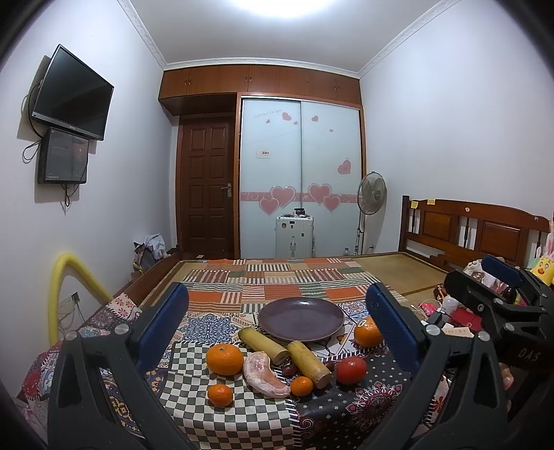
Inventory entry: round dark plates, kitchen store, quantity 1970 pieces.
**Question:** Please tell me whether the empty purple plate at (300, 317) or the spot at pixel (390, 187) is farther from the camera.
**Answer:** The spot at pixel (390, 187)

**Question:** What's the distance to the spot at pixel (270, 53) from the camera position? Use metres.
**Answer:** 1.90 meters

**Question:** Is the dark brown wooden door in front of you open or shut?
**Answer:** The dark brown wooden door is shut.

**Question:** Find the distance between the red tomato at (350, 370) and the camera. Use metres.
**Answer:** 0.25 meters

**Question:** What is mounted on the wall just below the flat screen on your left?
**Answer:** A dark, box-shaped device is mounted on the wall just below the flat screen.

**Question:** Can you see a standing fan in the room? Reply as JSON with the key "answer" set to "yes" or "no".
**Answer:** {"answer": "yes"}

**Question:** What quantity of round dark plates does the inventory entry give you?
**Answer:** The inventory entry gives a quantity of 1970 pieces.

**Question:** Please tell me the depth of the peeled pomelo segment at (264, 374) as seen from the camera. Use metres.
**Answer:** 0.27 meters

